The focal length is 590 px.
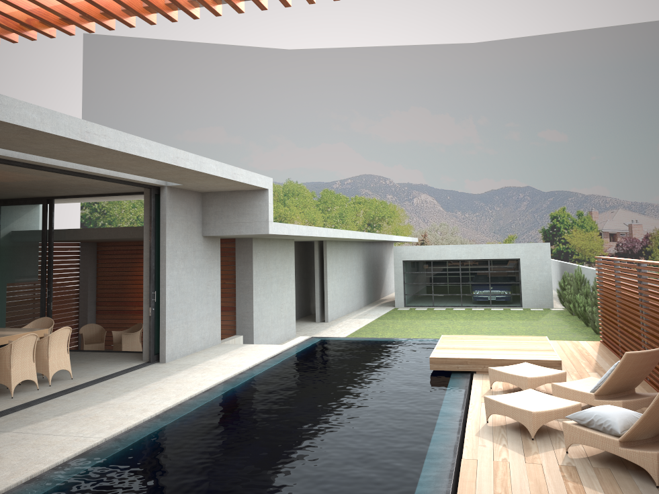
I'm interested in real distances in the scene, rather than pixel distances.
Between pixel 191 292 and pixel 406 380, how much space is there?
4.99 m

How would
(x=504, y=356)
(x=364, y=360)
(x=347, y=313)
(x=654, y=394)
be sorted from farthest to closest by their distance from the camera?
(x=347, y=313)
(x=364, y=360)
(x=504, y=356)
(x=654, y=394)

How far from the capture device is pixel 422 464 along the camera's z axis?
5723mm

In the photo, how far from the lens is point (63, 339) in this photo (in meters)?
9.57

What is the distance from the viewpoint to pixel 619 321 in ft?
34.6

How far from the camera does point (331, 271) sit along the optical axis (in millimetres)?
22497

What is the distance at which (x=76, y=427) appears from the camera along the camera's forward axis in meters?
7.18

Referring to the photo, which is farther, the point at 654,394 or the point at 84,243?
the point at 84,243

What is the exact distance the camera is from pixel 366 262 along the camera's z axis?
28763mm

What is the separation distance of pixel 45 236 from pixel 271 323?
617 centimetres

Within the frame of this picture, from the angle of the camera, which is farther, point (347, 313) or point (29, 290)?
point (347, 313)

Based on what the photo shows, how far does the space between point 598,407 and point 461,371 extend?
4.04 meters

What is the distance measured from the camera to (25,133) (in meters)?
6.10

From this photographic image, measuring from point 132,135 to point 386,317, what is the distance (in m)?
17.2

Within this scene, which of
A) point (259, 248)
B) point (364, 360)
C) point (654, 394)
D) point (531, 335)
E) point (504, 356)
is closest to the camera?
point (654, 394)

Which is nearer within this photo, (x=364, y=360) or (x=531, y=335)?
(x=364, y=360)

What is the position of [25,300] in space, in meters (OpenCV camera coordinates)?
(-6.48, 1.13, 12.88)

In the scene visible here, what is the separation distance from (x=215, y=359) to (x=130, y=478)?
583cm

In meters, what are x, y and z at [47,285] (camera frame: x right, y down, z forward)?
(-6.00, 0.81, 12.79)

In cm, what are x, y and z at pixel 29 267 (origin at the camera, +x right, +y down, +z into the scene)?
(-644, 43, 1286)

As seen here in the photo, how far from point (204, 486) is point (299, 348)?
7.20 m

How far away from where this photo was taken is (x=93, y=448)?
641 centimetres

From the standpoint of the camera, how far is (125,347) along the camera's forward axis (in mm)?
14412
